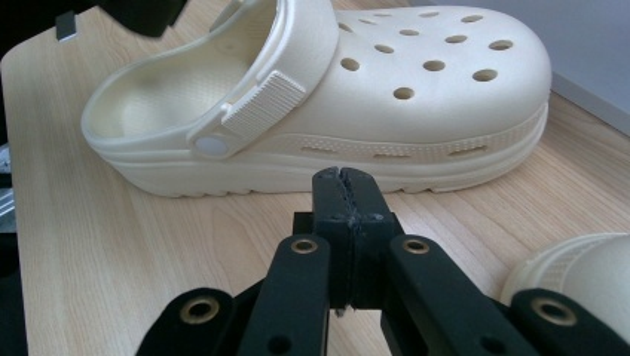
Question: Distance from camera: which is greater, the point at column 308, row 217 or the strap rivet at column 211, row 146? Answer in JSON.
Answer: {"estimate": "strap rivet at column 211, row 146"}

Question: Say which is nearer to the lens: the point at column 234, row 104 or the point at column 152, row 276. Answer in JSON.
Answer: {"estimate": "point at column 234, row 104"}

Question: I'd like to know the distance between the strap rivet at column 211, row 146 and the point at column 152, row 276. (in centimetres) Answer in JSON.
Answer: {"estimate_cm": 8.9}

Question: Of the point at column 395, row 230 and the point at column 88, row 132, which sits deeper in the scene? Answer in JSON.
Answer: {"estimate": "point at column 88, row 132"}

